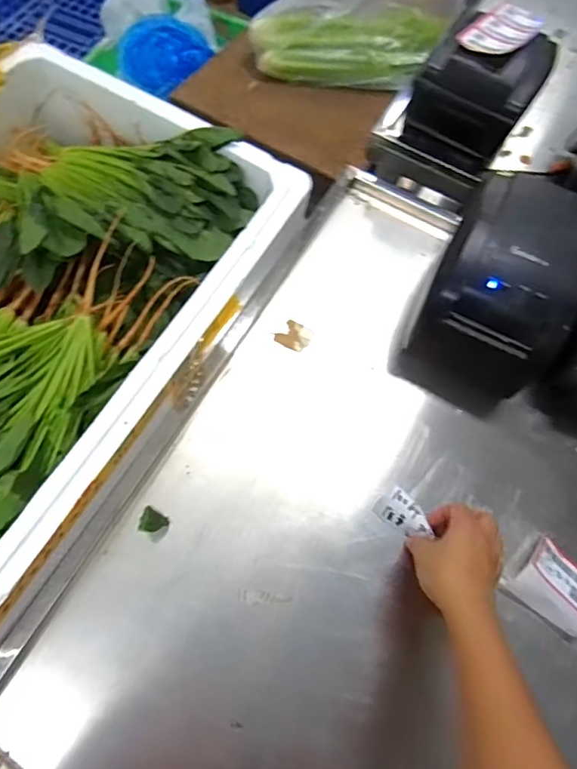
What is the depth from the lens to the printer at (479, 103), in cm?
77.0
